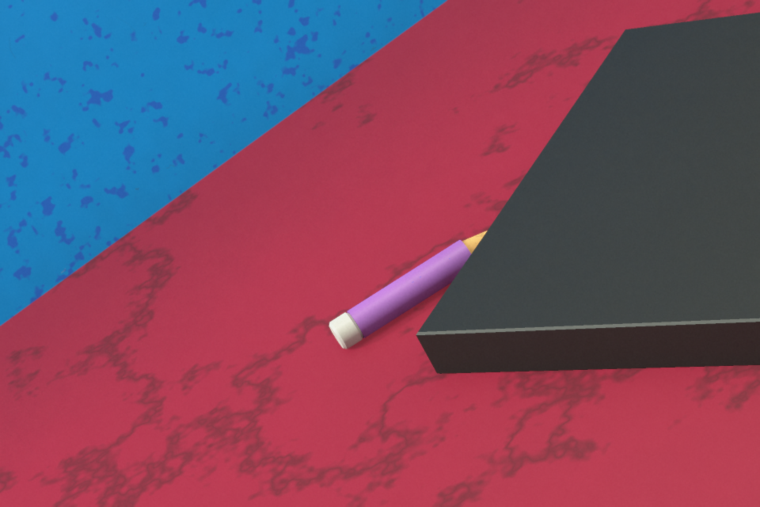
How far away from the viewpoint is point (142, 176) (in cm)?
127.8

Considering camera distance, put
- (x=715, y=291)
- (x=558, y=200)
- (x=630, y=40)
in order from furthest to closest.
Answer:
(x=630, y=40), (x=558, y=200), (x=715, y=291)

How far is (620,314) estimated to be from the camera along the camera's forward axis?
852 mm

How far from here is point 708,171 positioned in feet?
2.960

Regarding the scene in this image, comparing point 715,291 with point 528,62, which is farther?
point 528,62

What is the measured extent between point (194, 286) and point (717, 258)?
279 mm

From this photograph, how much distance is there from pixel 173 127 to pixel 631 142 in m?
0.392

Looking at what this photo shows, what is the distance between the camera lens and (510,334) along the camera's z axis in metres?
0.877

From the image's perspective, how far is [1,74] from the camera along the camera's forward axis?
1.226 metres

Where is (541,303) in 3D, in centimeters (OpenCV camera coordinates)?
(5.7, 1.8, 88.1)

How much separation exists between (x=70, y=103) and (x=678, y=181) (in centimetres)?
43.5

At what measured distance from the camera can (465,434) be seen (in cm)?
87.2

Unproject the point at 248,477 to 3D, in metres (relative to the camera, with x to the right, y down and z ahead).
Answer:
(-0.049, 0.082, 0.912)

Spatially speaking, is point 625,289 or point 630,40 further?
point 630,40

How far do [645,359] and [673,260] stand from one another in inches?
1.50

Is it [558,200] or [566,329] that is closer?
[566,329]

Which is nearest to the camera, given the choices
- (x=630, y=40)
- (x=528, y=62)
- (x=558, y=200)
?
(x=558, y=200)

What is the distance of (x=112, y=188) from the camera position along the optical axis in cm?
127.1

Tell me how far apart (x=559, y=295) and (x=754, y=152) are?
91 mm

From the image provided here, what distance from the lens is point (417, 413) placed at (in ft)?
2.941

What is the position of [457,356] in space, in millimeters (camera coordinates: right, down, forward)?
(28, 37, 899)

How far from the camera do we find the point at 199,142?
128.8cm

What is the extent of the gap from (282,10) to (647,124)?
383 millimetres
